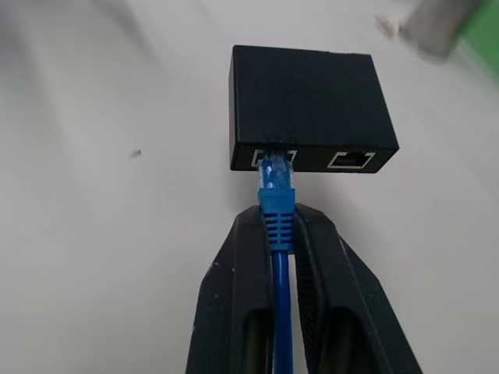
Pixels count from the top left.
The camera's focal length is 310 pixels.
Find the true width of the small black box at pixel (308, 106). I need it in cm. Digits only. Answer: 5.8
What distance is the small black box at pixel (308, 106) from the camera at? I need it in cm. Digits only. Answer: 10.5
